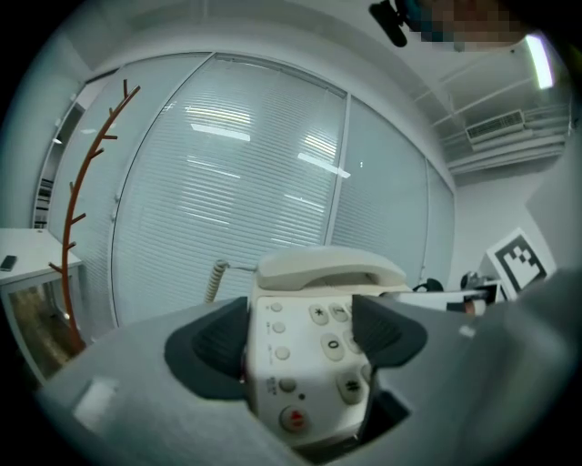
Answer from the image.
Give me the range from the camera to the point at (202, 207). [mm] 557 millimeters
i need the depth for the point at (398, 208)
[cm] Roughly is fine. 89 centimeters
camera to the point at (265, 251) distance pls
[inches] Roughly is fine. 25 inches
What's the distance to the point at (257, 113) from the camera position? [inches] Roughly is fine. 25 inches
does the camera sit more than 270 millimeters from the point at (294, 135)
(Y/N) Y
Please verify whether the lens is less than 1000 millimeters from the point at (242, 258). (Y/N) Y
